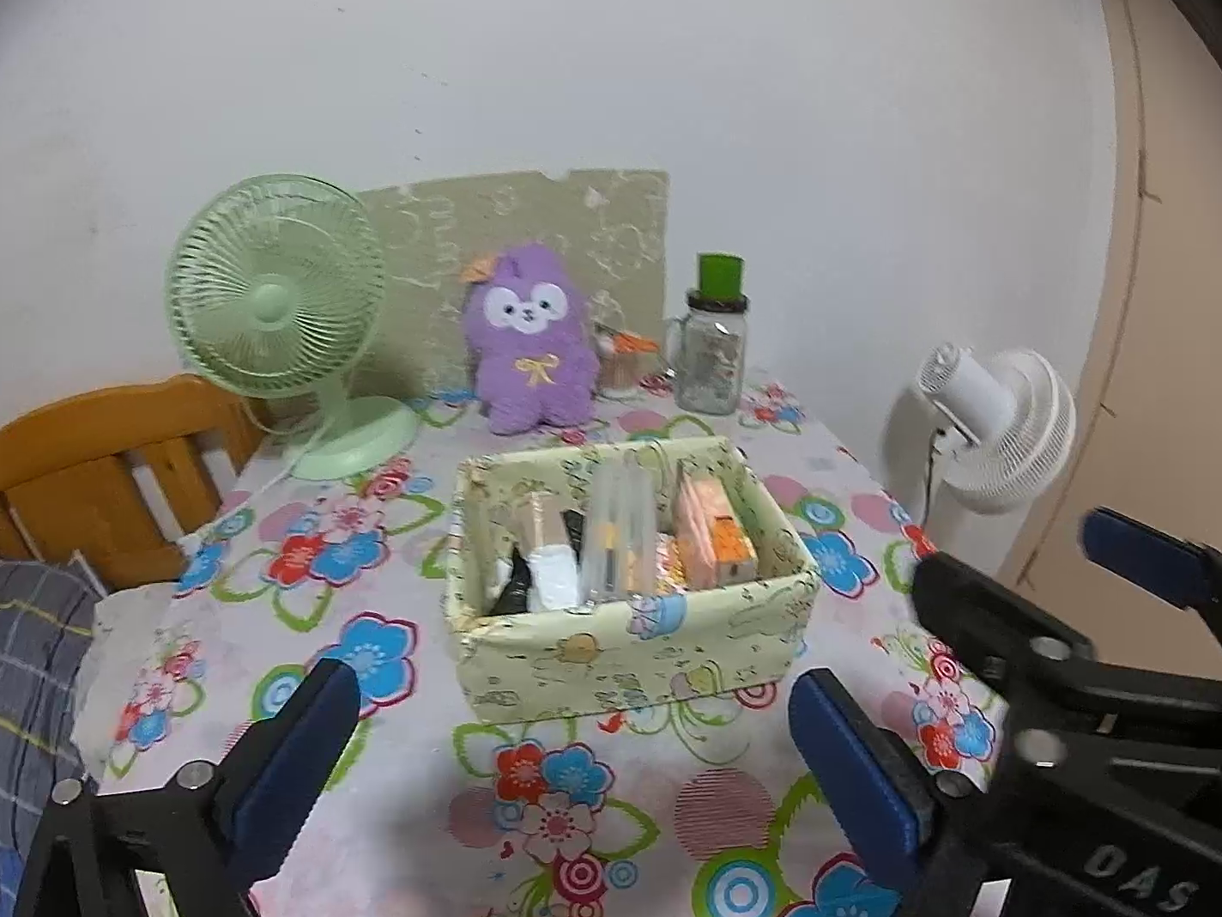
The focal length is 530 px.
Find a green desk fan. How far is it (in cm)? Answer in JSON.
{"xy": [275, 276], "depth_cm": 35.8}
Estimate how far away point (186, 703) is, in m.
0.298
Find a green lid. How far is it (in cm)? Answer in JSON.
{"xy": [719, 272], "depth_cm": 51.3}
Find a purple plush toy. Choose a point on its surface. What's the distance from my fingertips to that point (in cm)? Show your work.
Where the fingertips would meet: pixel (569, 652), depth: about 13.1 cm
Purple plush toy: pixel (523, 318), depth: about 54.6 cm
Ahead = object depth - fingertip depth = 54.6 - 13.1 = 41.5 cm
Right of the fingertips: about -5.1 cm
Down from the fingertips: about -24.8 cm
Distance = sqrt(ahead^2 + right^2 + down^2) = sqrt(41.5^2 + (-5.1)^2 + (-24.8)^2) = 48.6 cm
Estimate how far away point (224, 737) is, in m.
0.282
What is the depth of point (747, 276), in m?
0.641
